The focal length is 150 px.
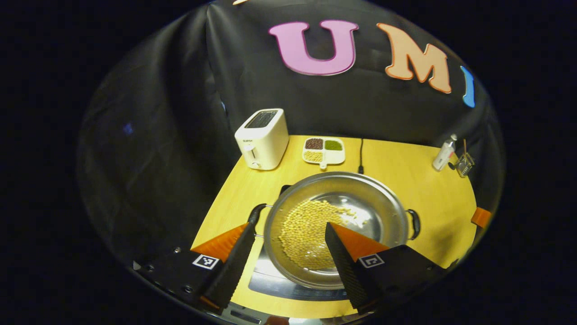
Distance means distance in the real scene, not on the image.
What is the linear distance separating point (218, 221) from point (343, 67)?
0.69 meters

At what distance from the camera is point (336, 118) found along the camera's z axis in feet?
1.71

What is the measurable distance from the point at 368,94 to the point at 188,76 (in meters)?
0.71

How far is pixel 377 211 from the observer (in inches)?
11.27

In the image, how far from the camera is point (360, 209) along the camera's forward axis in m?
0.31

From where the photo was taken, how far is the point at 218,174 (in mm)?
662

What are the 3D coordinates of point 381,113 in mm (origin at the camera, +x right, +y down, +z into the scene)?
(360, -234, 434)

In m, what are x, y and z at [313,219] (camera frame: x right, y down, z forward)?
(0.059, 0.138, 0.309)

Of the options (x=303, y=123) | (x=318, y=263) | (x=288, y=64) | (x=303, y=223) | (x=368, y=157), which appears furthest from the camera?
(x=303, y=123)

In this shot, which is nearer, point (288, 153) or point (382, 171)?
point (382, 171)

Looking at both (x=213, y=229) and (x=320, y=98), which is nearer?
(x=213, y=229)

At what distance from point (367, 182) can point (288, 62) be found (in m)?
0.51

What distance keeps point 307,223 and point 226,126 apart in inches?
24.39

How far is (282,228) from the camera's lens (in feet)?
0.97

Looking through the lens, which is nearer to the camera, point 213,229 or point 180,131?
point 213,229

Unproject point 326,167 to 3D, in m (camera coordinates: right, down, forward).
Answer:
(0.128, 0.004, 0.470)

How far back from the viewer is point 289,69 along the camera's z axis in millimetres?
414

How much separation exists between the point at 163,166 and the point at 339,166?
63.6 cm

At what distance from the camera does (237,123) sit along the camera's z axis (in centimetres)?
65.5

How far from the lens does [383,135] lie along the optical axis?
0.50 metres

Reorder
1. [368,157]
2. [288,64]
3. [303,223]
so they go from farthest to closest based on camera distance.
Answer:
[368,157]
[288,64]
[303,223]

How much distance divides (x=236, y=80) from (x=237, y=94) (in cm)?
7.3

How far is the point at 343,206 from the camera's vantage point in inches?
12.72
